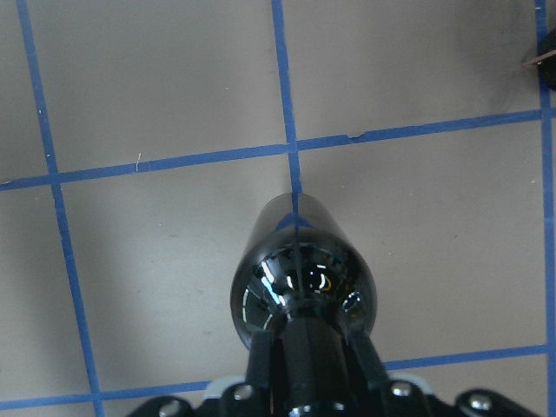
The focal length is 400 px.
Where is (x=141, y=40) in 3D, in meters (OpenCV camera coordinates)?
(-0.136, -0.159, 0.384)

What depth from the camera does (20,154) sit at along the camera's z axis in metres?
0.402

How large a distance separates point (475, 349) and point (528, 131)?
0.746 feet

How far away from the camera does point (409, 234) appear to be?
403mm

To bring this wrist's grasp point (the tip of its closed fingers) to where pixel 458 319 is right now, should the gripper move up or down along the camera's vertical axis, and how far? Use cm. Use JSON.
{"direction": "down", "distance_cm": 5.7}

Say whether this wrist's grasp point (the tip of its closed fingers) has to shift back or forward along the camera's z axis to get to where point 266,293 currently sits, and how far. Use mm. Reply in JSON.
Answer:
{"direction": "forward", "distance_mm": 30}

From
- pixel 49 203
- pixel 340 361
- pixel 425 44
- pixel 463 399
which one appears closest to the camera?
pixel 463 399

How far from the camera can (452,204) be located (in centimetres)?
39.8

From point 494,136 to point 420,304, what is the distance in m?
0.182

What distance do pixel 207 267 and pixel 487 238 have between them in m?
0.285

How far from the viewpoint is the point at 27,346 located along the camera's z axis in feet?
1.410

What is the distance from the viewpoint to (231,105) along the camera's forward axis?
15.37 inches

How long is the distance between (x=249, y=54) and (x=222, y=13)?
0.045m

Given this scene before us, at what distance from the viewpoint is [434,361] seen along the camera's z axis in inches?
16.58

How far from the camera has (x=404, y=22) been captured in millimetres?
376

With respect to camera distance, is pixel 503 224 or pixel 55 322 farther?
pixel 55 322

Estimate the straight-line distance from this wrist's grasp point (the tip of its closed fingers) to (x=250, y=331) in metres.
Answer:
0.042

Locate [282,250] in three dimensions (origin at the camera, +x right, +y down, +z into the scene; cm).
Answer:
(0.0, 2.2, 19.9)

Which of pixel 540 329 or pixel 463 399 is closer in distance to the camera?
pixel 463 399

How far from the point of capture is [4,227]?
1.353 ft

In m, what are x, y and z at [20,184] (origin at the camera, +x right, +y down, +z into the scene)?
(-0.267, -0.022, 0.406)

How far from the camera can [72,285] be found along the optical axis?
1.375 ft

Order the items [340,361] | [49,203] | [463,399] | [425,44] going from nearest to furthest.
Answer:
[463,399] < [340,361] < [425,44] < [49,203]

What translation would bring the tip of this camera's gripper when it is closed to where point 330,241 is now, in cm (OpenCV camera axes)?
(1.4, -4.2, 4.7)

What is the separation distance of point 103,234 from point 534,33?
463 mm

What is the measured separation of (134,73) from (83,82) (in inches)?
2.01

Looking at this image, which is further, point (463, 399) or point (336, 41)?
point (336, 41)
